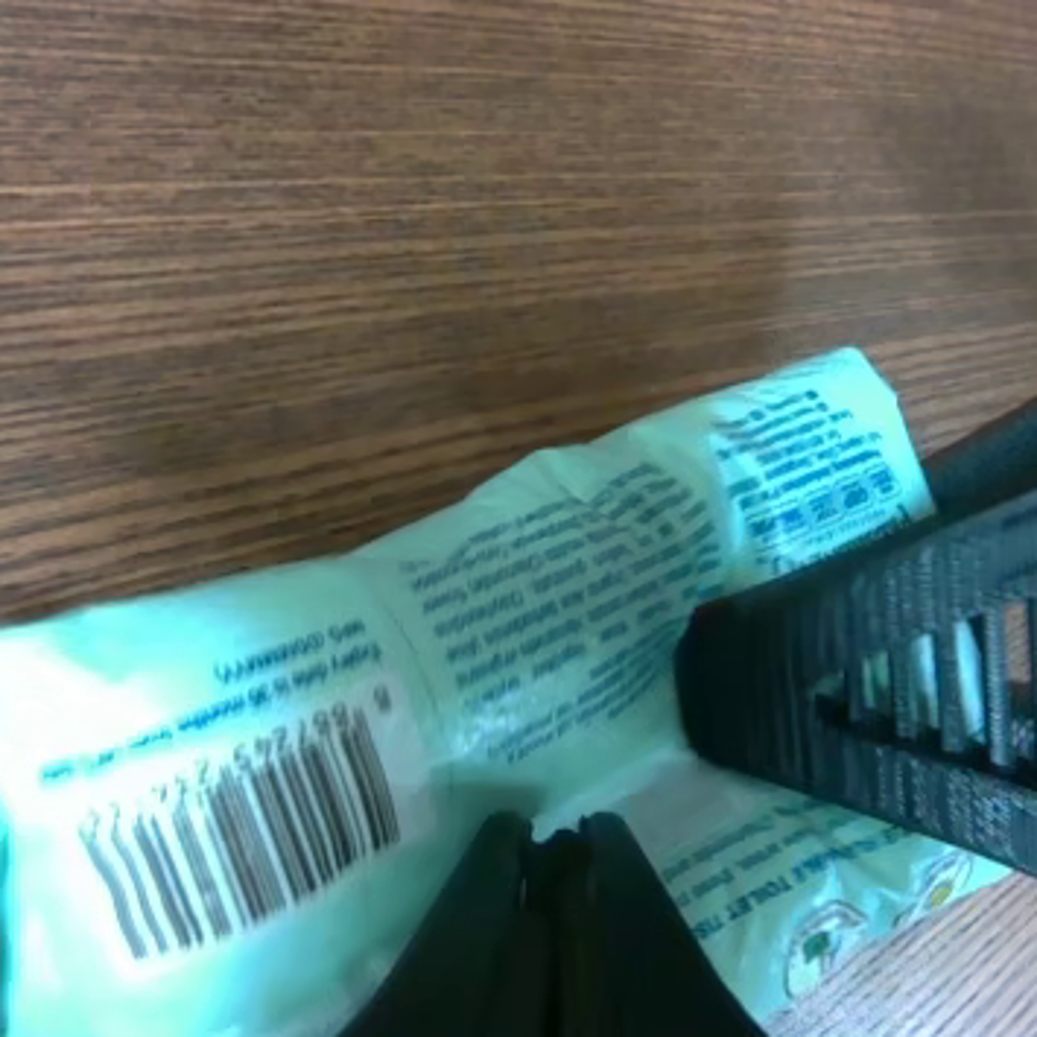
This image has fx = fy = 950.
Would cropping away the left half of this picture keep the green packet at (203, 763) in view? no
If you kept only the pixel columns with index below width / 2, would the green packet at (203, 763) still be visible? yes
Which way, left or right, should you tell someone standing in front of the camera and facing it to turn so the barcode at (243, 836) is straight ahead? right
